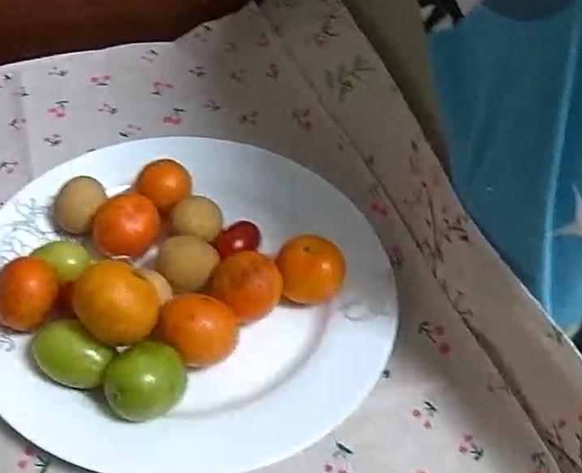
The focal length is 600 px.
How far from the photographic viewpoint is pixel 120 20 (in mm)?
426

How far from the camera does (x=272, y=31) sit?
395mm

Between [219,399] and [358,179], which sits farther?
[358,179]

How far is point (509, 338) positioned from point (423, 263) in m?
0.06

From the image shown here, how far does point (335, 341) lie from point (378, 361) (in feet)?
0.07

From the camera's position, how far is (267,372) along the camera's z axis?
251 millimetres

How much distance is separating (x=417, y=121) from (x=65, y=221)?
0.581 ft

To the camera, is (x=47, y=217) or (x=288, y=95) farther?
(x=288, y=95)

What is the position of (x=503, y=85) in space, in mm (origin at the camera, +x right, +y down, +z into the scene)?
(78, -58, 210)

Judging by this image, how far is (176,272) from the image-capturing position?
0.26 m

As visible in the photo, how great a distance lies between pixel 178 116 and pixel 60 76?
3.72 inches

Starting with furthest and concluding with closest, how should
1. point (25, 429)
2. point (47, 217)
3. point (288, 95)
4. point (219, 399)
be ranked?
point (288, 95), point (47, 217), point (219, 399), point (25, 429)

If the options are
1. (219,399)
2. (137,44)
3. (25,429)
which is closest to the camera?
(25,429)

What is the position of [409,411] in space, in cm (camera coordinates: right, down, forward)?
(5.2, 7.4, 24.9)

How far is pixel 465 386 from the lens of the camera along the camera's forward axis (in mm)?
253

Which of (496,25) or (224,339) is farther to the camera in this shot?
(224,339)

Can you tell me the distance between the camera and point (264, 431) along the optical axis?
224mm

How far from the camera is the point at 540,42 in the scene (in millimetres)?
188

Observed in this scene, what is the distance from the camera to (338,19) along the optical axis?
0.35 meters

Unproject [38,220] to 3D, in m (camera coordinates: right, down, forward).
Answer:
(-0.127, -0.011, 0.290)

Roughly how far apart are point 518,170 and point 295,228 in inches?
5.21

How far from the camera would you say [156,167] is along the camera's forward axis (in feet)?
0.98

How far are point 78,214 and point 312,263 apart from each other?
4.52 inches
